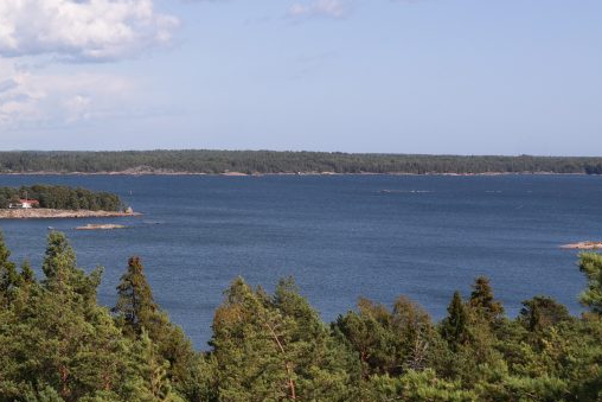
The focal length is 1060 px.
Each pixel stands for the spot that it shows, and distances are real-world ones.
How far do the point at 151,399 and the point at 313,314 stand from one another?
17.6m

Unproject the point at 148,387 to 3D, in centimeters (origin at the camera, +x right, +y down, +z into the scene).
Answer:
(-302, 368, 2146)

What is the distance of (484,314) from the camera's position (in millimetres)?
46579

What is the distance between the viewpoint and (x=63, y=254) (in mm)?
33129

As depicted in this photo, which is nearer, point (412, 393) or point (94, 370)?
point (412, 393)

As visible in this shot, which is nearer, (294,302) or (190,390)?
(190,390)

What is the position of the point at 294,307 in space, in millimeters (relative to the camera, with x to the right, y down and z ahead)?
(-206, 3581, 36008)

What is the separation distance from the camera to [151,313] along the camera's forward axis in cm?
4076

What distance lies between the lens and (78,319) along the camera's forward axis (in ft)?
82.1

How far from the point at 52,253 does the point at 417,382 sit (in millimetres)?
27435

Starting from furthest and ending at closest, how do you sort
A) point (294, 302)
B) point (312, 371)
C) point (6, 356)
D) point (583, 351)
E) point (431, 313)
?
point (431, 313), point (294, 302), point (6, 356), point (312, 371), point (583, 351)

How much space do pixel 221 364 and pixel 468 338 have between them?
567 inches

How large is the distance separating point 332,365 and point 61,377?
28.1ft

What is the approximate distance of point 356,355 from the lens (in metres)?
36.0

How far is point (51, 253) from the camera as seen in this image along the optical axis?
41.1m

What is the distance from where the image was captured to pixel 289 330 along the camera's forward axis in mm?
24861

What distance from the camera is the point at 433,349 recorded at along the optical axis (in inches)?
1396

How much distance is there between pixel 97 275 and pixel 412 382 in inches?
840

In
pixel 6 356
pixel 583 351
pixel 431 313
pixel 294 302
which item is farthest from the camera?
pixel 431 313

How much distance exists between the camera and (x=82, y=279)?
32592 millimetres

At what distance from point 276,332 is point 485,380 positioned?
6.83m

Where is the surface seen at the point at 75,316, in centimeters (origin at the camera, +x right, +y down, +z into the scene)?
(-527, 267, 2519)

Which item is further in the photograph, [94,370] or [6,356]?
[6,356]
